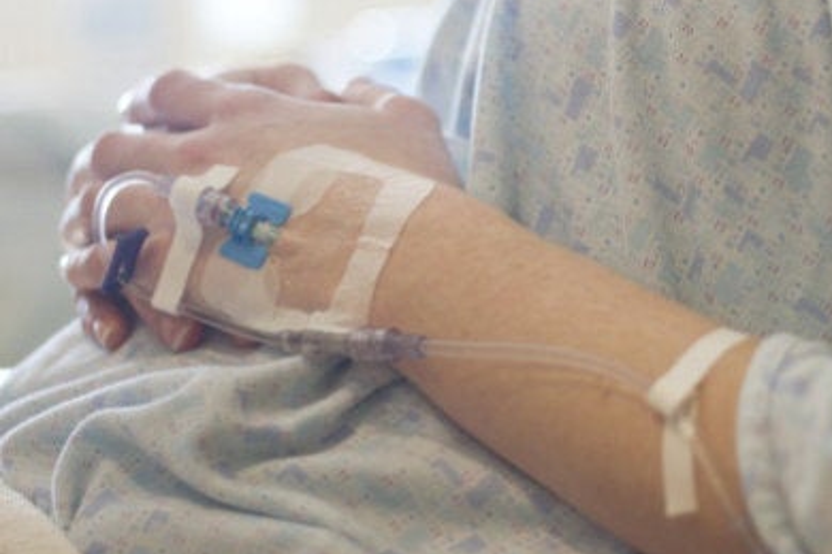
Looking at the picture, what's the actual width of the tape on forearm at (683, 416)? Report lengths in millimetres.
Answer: 18
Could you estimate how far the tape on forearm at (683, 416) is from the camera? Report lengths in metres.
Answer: 0.736
